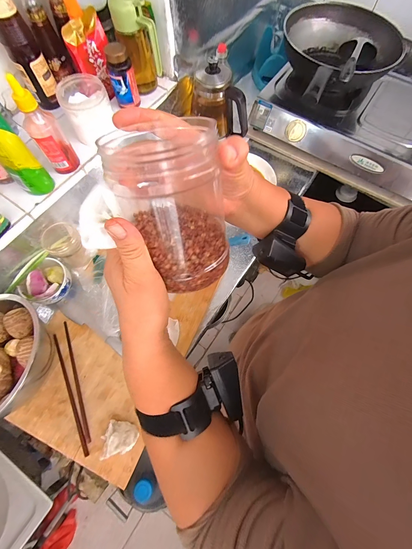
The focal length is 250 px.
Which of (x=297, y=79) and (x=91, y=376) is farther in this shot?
(x=297, y=79)

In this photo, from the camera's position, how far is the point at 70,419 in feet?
1.635

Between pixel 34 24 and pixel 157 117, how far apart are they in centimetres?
56.0

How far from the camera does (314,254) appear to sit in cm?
33.7

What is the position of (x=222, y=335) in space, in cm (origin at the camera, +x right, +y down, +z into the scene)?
(8.6, 32.5, 136.0)

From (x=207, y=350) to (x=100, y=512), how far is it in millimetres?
822

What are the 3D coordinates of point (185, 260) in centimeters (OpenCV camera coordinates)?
(-1.9, -1.3, 23.3)

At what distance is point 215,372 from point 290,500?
114 millimetres

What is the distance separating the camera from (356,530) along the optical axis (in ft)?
0.493

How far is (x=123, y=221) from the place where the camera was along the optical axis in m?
0.195

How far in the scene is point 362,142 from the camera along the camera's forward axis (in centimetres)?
67.3

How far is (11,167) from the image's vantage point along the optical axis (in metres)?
0.460

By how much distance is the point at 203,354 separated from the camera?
50.62 inches

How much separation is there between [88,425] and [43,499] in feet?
0.530

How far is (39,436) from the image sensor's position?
0.487 meters

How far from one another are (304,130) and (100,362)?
2.539 ft

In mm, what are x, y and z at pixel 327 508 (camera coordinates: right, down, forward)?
(81, 156, 169)

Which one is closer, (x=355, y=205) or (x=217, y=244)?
(x=217, y=244)

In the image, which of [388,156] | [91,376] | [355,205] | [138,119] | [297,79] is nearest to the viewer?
[138,119]

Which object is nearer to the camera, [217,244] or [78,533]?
[217,244]

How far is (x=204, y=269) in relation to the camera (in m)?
0.244

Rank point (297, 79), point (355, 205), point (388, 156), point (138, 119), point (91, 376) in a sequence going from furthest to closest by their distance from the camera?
point (355, 205) → point (297, 79) → point (388, 156) → point (91, 376) → point (138, 119)

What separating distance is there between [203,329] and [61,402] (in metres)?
0.322
